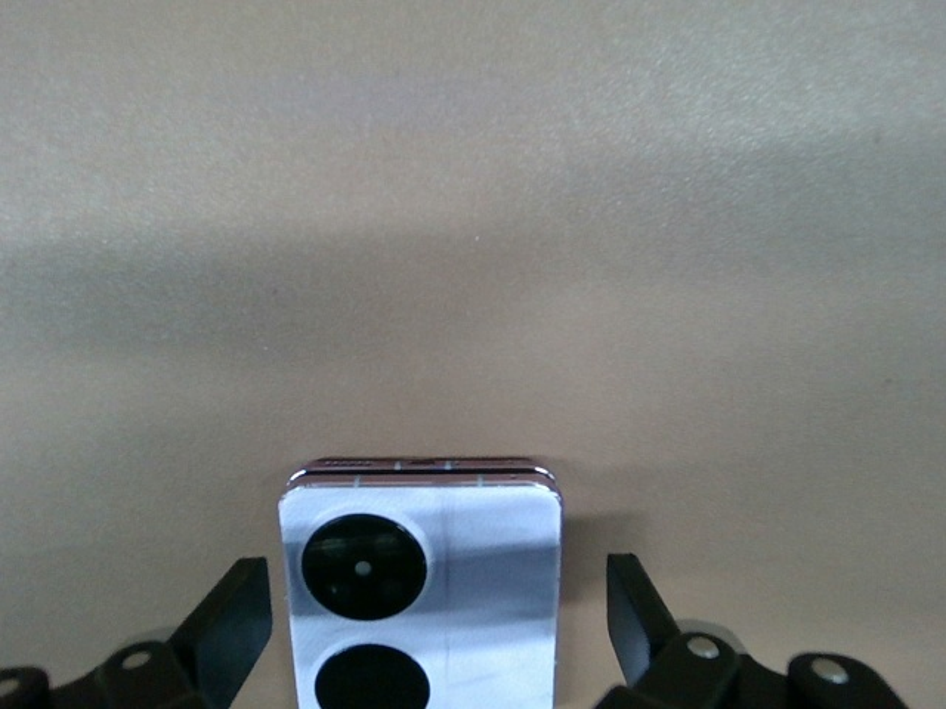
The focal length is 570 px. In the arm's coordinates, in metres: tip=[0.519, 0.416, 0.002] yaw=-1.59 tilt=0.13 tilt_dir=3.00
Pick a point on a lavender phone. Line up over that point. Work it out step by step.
Lavender phone: at (422, 591)
Going straight down, the gripper lands at: (438, 564)
Gap right in the image ≈ -0.003 m
Gap up in the image ≈ 0.003 m
Image right, in the arm's axes = (cos(yaw), sin(yaw)) = (cos(-1.59), sin(-1.59)) = (-0.019, -1.000)
Image up, in the arm's axes = (-sin(yaw), cos(yaw)) = (1.000, -0.019)
Move = gap right × image right + gap up × image up = -0.003 × (-0.019, -1.000) + 0.003 × (1.000, -0.019) = (0.003, 0.003) m
Target = tip + move = (0.519, 0.416) + (0.003, 0.003) = (0.522, 0.419) m
Distance to move = √(0.003² + 0.003²) = 0.004 m
Lined up to begin with (within 0.02 m)? 0.004 < 0.02, so yes
